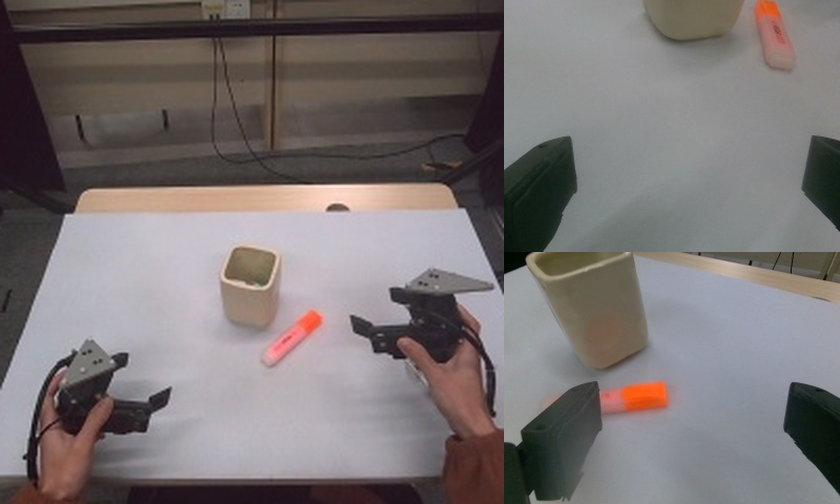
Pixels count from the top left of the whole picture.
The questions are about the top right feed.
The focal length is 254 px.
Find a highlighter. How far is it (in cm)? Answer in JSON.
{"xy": [773, 35], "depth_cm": 24.1}
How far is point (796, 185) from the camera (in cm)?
15.5
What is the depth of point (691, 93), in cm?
19.8
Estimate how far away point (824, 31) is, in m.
0.286
